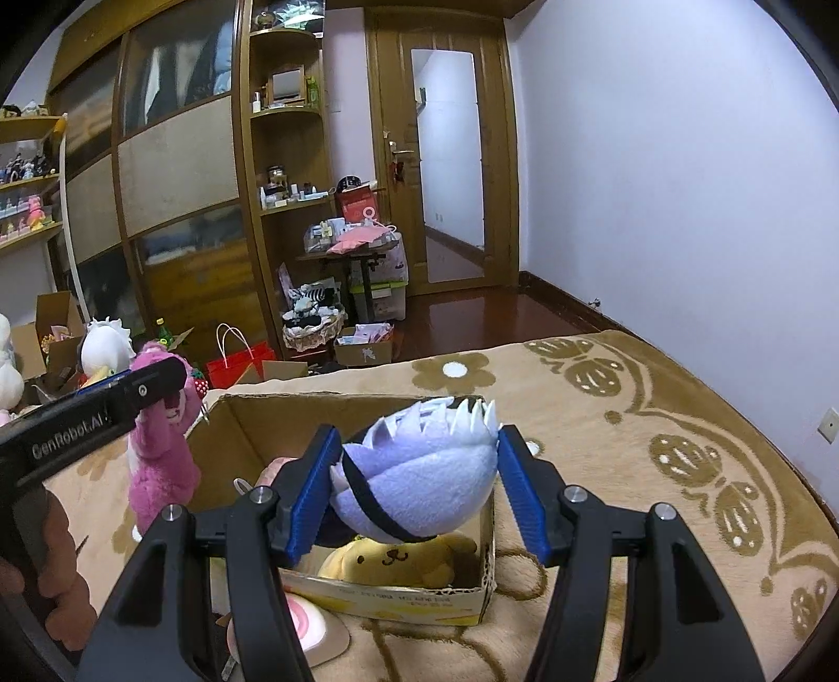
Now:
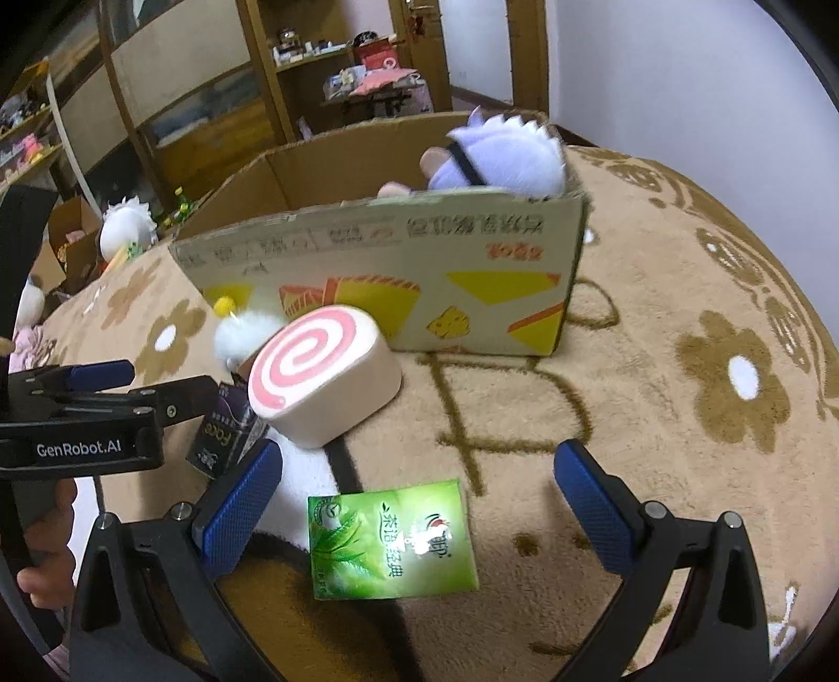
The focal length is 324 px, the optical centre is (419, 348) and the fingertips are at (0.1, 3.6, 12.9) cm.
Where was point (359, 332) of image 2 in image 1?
[311, 625]
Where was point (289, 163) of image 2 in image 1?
[247, 410]
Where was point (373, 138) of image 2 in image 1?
[323, 409]
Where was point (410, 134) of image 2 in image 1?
[355, 411]
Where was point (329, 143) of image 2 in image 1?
[285, 403]
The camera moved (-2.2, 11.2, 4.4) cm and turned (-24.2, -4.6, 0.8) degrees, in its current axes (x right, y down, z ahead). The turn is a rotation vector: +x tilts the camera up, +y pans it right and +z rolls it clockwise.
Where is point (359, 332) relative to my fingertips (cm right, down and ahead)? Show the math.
Match in image 1: (311, 625)
Lens distortion: too large to triangulate
Estimated depth ≈ 16.2 cm
Right of the camera = (x − centre x) × depth ÷ focal length = (359 − 419) × 16.2 ÷ 324 = -3.0 cm
Down from the camera = (y − centre y) × depth ÷ focal length = (332 − 348) × 16.2 ÷ 324 = -0.8 cm
Offset = (right, down, depth) − fingertips = (-3.0, -0.8, 16.2) − (0.1, 3.6, 12.9) = (-3.1, -4.4, 3.3) cm
Between the fingers? no
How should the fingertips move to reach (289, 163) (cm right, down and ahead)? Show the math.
Match in image 1: (247, 410)
Lens distortion: too large to triangulate
Estimated depth ≈ 24.5 cm
Right of the camera ≈ -11.9 cm
Down from the camera ≈ -16.9 cm
Offset = (right, down, depth) − fingertips = (-11.9, -16.9, 24.5) − (0.1, 3.6, 12.9) = (-12.0, -20.5, 11.6) cm
Between the fingers? no
